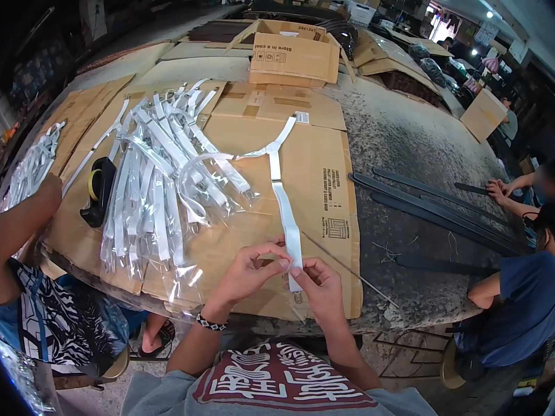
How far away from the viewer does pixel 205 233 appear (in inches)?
19.06

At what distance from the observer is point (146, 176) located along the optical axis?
1.657ft

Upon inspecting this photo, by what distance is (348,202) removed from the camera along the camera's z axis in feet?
1.876

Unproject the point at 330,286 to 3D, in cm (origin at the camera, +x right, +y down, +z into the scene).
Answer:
(8.8, 13.3, 33.4)

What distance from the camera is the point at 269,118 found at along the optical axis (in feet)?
2.324

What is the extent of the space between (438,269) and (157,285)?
0.781 meters

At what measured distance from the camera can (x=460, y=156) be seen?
0.823 metres

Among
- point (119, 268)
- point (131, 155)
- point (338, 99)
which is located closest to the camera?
point (119, 268)

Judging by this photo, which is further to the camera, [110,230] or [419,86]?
[419,86]

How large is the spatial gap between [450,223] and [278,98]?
821 mm

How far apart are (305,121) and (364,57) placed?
906 mm

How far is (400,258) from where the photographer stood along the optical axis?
0.509 metres

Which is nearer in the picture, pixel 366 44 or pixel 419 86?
pixel 419 86

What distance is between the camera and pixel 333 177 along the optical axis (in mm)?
613

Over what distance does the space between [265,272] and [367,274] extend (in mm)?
300

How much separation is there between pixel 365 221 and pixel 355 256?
4.50 inches

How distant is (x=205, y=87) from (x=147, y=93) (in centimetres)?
32.2

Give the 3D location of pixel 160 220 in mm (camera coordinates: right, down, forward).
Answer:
(-280, 28, 454)

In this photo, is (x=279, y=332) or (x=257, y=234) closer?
(x=279, y=332)

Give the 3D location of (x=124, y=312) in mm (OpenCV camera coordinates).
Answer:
(-451, 293, 443)

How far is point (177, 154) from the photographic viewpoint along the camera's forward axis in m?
0.560

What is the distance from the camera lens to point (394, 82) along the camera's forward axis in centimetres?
96.9

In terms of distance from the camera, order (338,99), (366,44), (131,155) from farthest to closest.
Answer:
(366,44) > (338,99) > (131,155)
